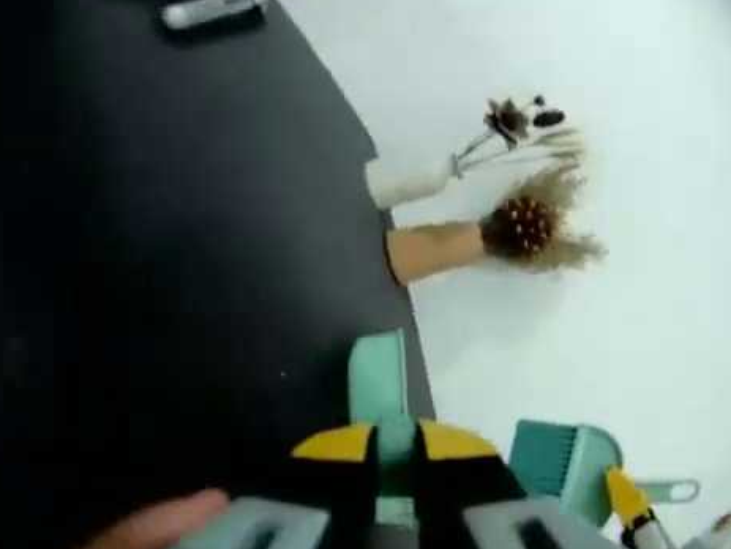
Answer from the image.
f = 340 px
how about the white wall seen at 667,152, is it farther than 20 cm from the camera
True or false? true
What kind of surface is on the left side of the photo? A dark, smooth tabletop
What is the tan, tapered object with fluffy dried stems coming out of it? It is a vase holding dried flowers.
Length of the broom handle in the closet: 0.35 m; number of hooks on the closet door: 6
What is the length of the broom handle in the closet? The broom handle in the closet is 0.35 m long.
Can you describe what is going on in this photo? A gripper with yellow-tipped fingers is holding a green tool over a dark tabletop. Two vases of dried flowers stand near the table's edge against a white background, and a second gripper with a green brush-like tool is at the lower right. Part of a person's hand or finger shows at the bottom left.
